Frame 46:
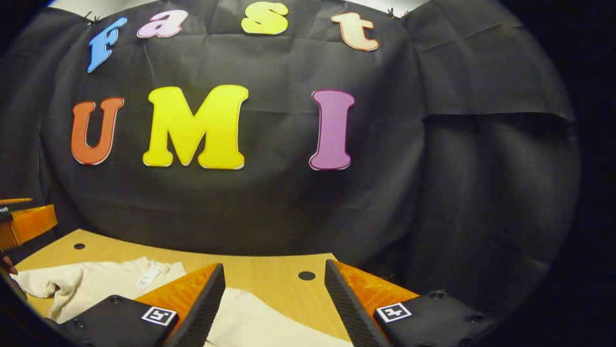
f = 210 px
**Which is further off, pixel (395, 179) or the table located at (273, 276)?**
pixel (395, 179)

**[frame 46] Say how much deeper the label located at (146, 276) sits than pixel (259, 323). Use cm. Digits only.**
5.9

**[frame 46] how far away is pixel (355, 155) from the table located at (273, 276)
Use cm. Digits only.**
54.8

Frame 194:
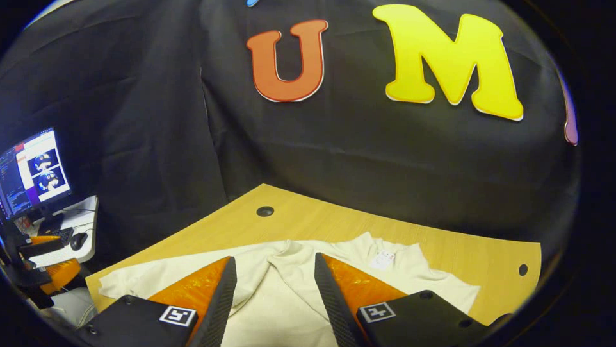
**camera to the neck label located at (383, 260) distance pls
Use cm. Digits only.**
40.6

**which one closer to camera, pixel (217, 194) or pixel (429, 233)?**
pixel (429, 233)

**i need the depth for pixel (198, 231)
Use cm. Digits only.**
51.9

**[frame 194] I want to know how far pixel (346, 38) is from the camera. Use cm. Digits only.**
43.1

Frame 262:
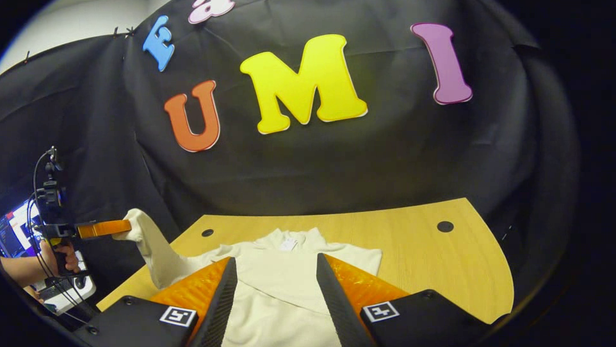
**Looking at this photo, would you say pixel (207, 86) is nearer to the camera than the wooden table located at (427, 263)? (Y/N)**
N

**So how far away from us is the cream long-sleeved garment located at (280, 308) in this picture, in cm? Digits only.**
35.7

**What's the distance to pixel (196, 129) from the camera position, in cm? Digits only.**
75.1

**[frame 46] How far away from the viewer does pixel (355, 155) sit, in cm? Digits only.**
75.1

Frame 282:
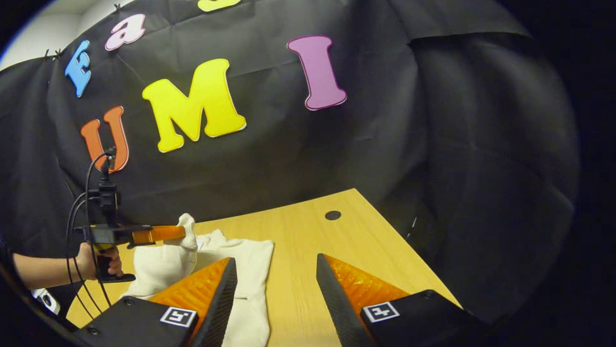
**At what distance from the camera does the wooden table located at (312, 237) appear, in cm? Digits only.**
58.8

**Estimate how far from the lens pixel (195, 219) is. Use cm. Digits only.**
76.8

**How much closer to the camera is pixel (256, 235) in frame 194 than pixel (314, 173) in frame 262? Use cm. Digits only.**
19.1

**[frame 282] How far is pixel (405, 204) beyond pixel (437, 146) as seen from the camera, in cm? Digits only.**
20.2

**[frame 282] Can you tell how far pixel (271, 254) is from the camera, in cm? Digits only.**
53.5

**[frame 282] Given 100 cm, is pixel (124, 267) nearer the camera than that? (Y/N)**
Y

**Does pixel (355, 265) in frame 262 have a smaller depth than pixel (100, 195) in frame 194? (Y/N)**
Y

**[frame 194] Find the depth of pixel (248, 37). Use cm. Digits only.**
58.6

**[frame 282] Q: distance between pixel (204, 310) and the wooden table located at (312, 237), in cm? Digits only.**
54.0

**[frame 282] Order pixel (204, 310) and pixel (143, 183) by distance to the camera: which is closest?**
pixel (204, 310)

